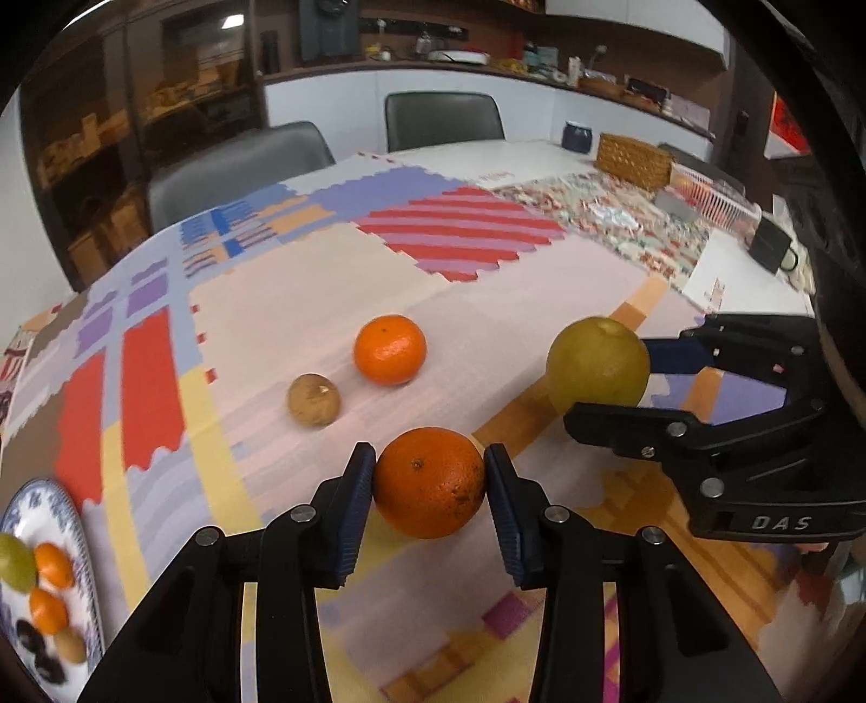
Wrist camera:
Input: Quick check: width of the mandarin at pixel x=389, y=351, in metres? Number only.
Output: 0.038
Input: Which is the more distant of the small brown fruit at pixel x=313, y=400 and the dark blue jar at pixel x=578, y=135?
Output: dark blue jar
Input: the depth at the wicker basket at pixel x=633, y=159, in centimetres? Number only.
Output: 51.7
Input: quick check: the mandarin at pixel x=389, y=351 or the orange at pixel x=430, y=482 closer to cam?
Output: orange
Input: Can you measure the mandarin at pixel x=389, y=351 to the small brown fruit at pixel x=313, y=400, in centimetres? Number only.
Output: 4.6
